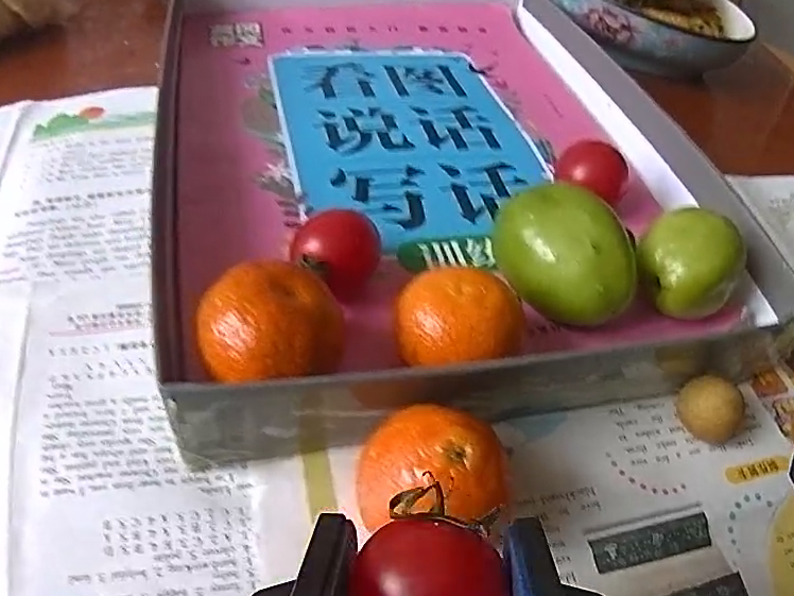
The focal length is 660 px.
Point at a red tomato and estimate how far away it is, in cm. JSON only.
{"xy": [428, 586], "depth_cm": 10.6}
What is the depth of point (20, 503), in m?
0.163
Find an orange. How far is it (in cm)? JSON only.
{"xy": [269, 318], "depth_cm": 16.2}
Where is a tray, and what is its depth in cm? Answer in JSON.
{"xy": [404, 98], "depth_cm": 30.9}
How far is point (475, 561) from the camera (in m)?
0.110
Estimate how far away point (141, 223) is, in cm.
24.1
